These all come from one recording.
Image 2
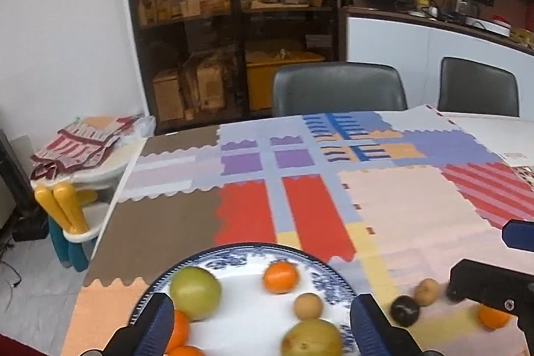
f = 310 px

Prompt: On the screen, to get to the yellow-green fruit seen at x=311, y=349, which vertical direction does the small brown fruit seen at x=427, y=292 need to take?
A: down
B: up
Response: A

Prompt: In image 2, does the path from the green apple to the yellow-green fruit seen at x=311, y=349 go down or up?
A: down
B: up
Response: A

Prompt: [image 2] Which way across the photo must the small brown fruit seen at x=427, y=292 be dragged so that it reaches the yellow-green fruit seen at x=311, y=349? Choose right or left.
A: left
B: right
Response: A

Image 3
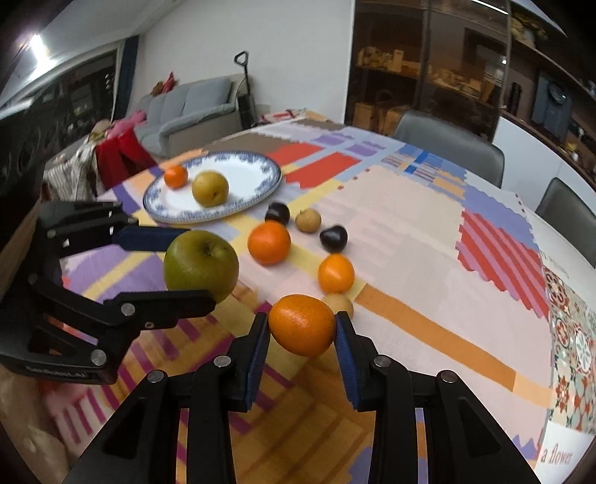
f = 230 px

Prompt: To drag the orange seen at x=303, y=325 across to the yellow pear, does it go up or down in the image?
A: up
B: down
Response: A

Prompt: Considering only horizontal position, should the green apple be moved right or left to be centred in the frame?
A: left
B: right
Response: B

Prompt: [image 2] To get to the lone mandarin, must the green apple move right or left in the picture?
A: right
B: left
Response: A

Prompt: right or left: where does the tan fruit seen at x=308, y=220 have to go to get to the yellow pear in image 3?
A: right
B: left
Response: B

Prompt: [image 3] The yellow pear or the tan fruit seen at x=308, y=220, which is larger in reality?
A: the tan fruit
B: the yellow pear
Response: B

